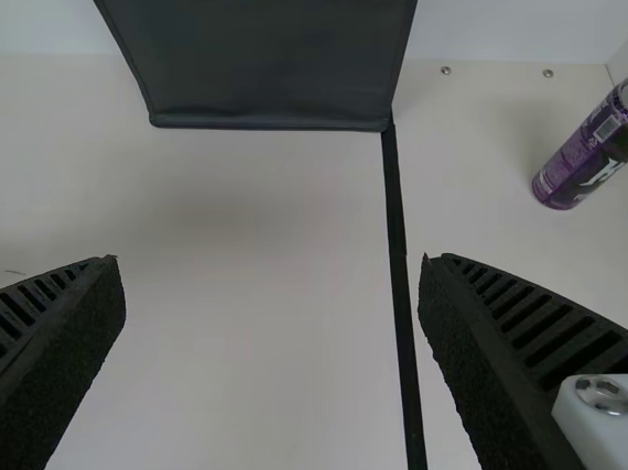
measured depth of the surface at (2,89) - 55.1 centimetres
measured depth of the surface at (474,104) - 56.9 centimetres
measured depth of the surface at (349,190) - 50.4 centimetres
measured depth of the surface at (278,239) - 47.4 centimetres
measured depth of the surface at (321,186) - 50.6 centimetres
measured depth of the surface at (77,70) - 56.9 centimetres
